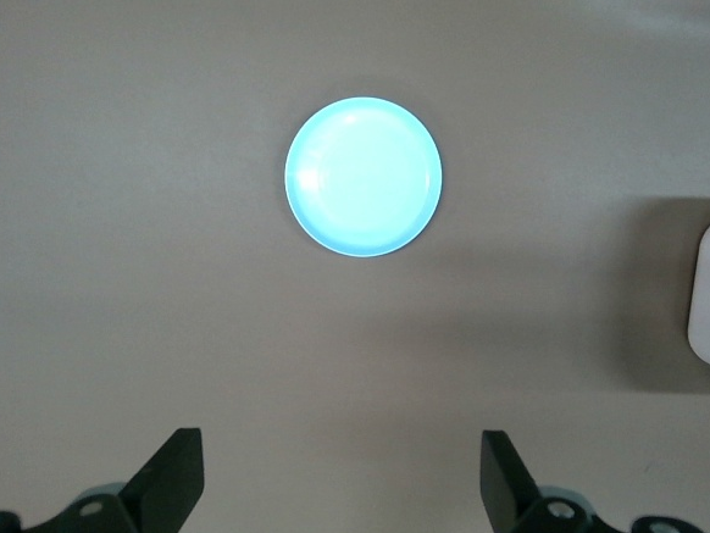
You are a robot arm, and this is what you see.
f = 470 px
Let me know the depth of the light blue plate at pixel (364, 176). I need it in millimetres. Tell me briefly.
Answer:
About 573 mm.
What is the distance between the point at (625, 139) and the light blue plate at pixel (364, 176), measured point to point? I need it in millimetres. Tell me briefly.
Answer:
Approximately 324 mm.
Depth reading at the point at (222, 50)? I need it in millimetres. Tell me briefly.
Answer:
Depth: 563 mm.
